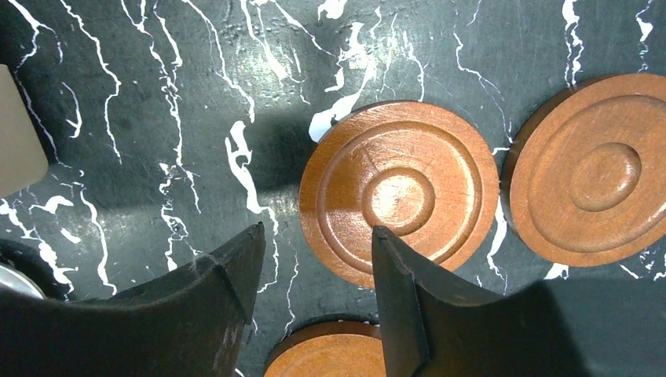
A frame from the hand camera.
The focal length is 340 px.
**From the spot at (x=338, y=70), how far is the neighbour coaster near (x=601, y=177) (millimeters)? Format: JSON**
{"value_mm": 160}

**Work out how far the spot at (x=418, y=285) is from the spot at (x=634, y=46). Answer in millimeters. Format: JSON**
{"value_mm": 188}

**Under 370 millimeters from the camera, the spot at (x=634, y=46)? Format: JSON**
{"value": true}

